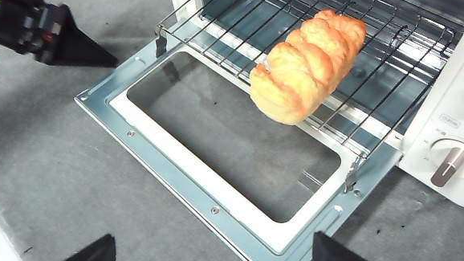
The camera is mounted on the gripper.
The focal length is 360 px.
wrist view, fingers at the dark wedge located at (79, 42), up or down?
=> up
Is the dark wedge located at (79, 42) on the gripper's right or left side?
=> left
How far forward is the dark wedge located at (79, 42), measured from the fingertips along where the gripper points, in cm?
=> roughly 33.0 centimetres
